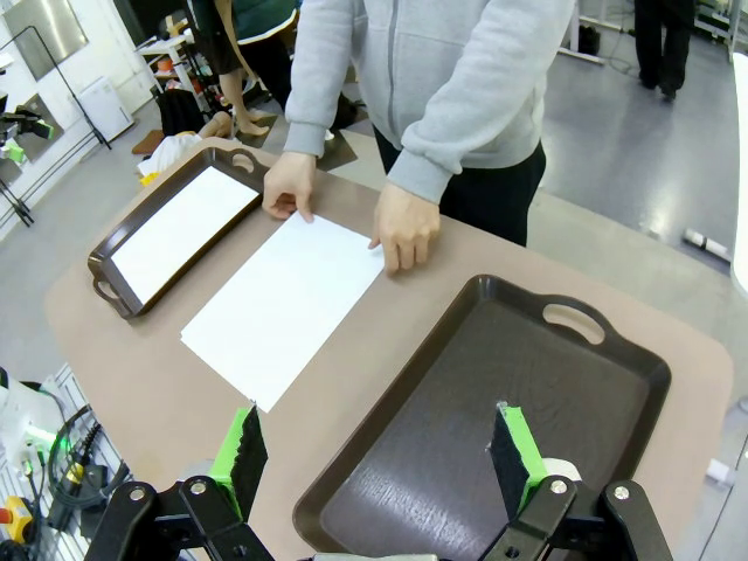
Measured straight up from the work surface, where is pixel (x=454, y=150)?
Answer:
Around 14.8 cm.
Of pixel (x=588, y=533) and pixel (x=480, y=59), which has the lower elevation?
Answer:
Pixel (x=480, y=59).
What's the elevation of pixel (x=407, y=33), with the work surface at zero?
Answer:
Around 24.1 cm.
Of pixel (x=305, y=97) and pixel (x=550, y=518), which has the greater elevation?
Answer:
Pixel (x=550, y=518).
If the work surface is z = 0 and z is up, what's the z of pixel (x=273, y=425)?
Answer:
Around 0.0 cm.
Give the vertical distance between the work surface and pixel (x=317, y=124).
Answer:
Around 12.8 cm.
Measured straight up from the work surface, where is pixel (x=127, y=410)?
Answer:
Around 0.0 cm.
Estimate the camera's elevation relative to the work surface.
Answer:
Around 47.5 cm.
